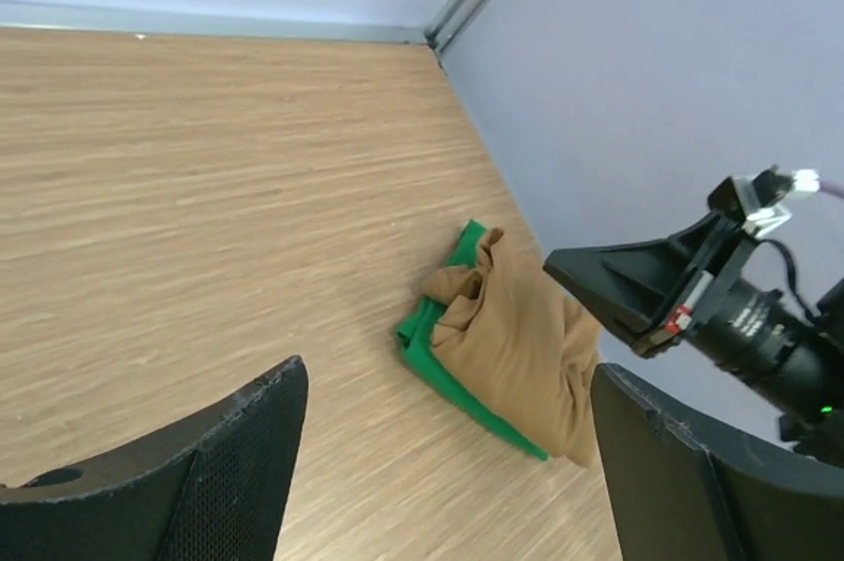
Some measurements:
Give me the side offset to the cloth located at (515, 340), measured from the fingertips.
right by 4.5 cm

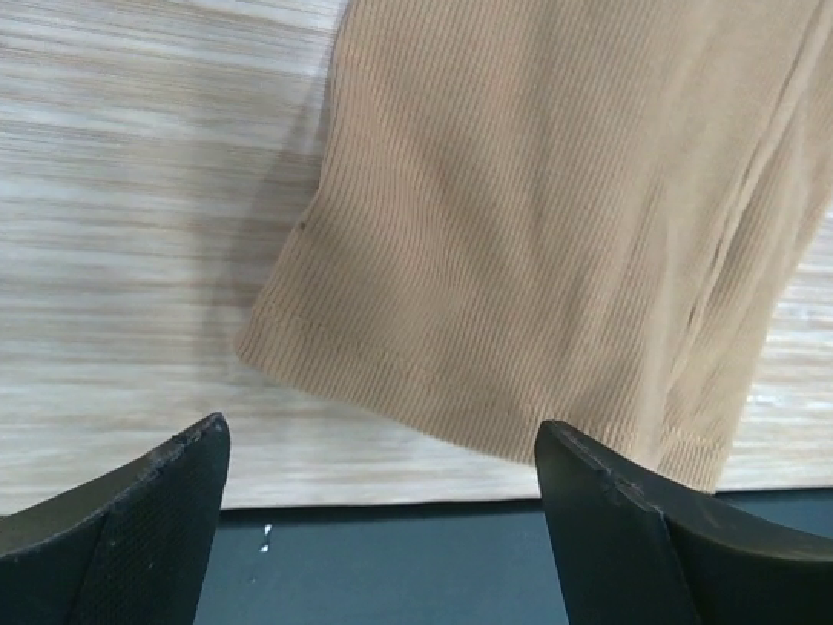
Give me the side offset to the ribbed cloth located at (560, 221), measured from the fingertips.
right by 5.0 cm

